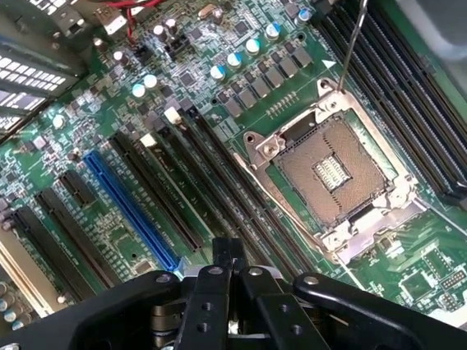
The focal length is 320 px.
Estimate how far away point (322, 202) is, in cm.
20.2
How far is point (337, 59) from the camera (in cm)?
19.8
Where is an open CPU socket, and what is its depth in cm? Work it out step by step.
Position in the image: (335, 171)
Edges: (291, 119), (377, 239)
Span in the image = √((377 − 291)² + (239 − 119)²) = 148 px
Actual span ≈ 8.9 cm
Distance = focal length × actual span ÷ span in the image = 320 × 8.9 ÷ 148 = 19.2 cm
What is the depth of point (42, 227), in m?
0.21
